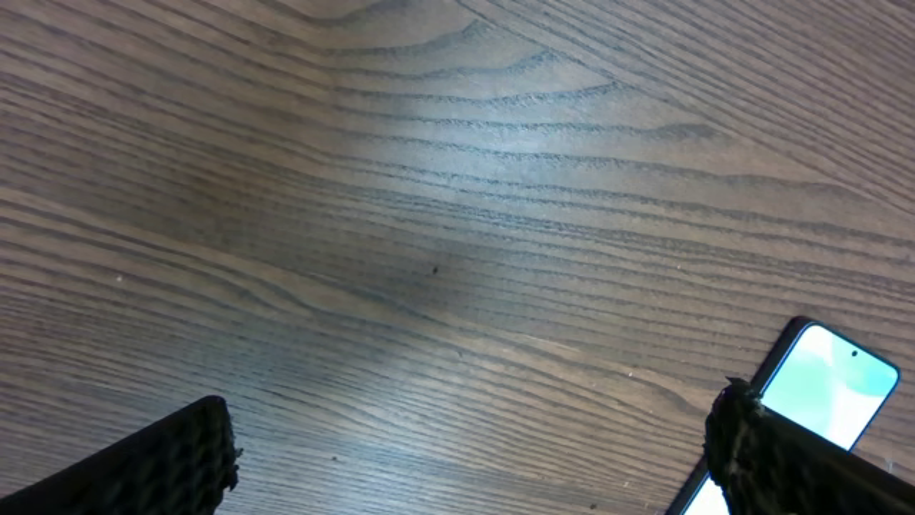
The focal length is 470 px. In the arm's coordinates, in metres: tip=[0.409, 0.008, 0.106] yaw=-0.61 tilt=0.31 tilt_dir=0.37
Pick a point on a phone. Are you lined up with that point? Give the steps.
Phone: pixel (824, 381)
Spot straight below the gripper: (412, 285)
Offset right in the image ≈ 0.214 m
Offset up in the image ≈ -0.058 m
Image right, in the arm's axes = (cos(yaw), sin(yaw)) = (cos(-0.61), sin(-0.61)) = (0.820, -0.573)
Image up, in the arm's axes = (-sin(yaw), cos(yaw)) = (0.573, 0.820)
Move = offset right · image right + offset up · image up = 0.214 · (0.820, -0.573) + (-0.058) · (0.573, 0.820) = (0.142, -0.170) m
Target = tip + move = (0.409, 0.008) + (0.142, -0.170) = (0.551, -0.162) m
Length of the move = √(0.142² + (-0.170)²) = 0.222 m
Lined up (within 0.02 m)? 0.222 ≥ 0.02, so no
